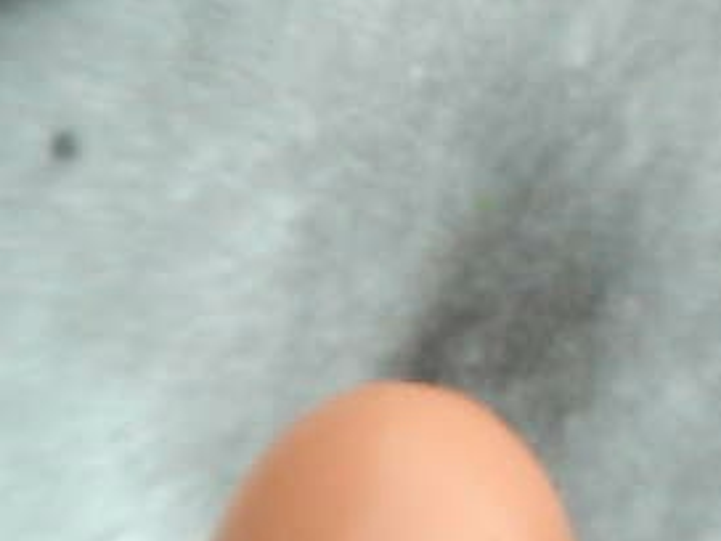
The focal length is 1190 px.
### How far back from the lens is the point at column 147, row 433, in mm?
163 mm.

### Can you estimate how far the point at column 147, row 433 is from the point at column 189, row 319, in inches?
0.7 in.

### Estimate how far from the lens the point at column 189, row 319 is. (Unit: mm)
162 mm.

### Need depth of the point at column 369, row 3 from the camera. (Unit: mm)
158 mm.

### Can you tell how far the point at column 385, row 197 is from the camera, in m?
0.158 m.

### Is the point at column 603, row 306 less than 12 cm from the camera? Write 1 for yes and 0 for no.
0

